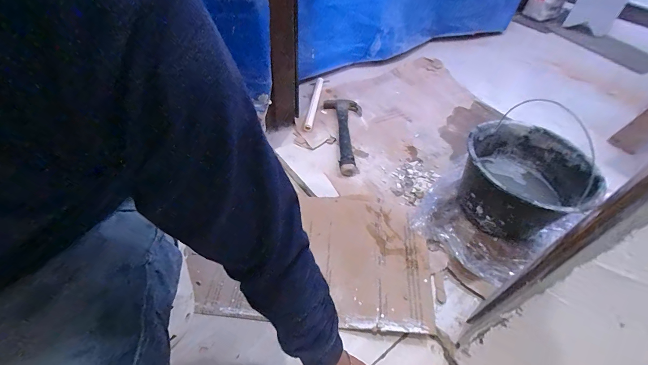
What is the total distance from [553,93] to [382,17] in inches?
30.86

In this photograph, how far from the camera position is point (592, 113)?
1.24m

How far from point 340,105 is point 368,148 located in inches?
8.13

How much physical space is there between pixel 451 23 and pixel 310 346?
149.8 cm

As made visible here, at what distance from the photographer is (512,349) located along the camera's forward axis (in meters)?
0.43

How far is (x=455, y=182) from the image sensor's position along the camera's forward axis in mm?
798

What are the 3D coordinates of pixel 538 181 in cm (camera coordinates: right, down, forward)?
(51.9, -0.3, 74.1)

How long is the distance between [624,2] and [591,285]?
1.77 metres

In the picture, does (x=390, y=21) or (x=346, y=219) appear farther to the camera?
(x=390, y=21)

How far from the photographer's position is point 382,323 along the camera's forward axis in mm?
571

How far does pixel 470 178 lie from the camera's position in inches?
26.22

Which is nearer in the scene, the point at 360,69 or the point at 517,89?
the point at 360,69

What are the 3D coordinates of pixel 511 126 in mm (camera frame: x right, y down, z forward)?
(450, -135, 738)

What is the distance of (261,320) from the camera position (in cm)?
58.6

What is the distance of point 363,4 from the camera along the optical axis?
42.89 inches

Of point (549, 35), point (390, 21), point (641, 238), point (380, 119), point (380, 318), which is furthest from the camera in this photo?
point (549, 35)

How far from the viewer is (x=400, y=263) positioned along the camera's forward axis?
0.64 metres

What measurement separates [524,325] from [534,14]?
6.407ft

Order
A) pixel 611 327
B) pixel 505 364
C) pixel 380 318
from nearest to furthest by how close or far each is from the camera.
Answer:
pixel 611 327
pixel 505 364
pixel 380 318

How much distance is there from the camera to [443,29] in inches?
55.55

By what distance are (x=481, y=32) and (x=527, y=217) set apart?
1.19 meters

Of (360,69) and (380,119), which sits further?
(360,69)

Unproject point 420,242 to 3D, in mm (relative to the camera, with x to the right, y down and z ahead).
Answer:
(209, 131, 666)
